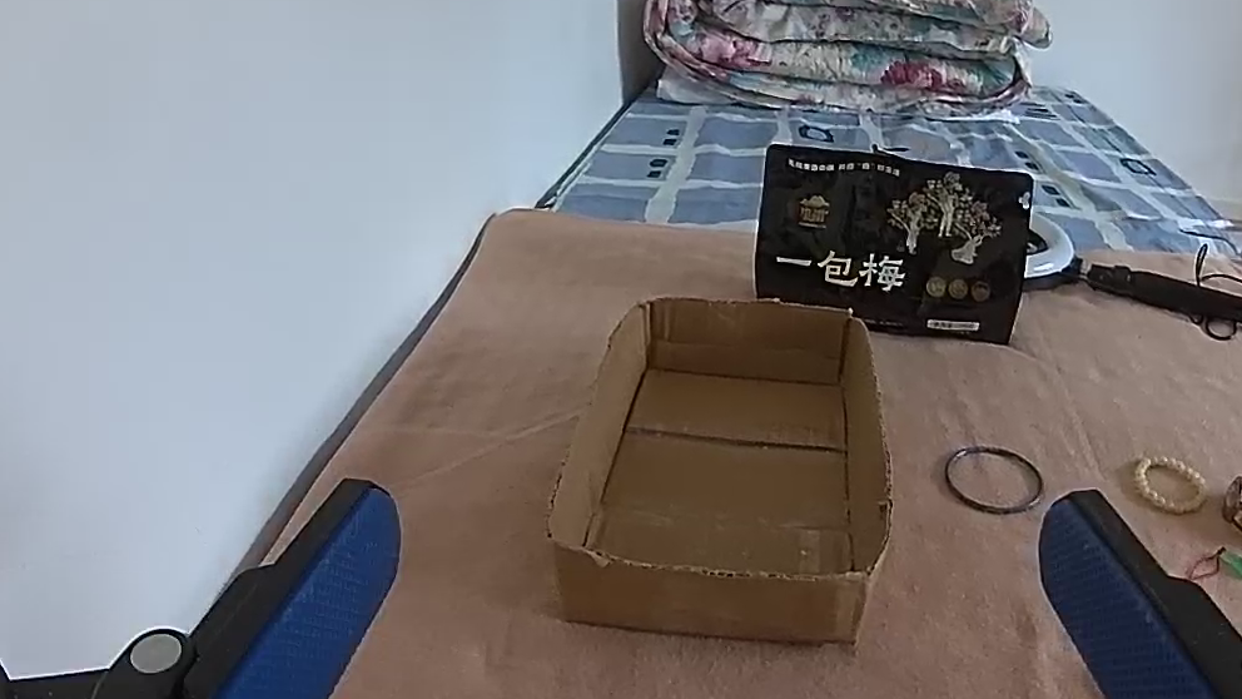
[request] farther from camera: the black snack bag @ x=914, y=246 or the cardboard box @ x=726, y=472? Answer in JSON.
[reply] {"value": "black snack bag"}
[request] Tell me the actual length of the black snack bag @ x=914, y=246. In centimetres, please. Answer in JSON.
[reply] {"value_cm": 23.4}
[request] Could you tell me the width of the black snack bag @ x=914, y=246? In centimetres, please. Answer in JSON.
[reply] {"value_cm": 14.9}
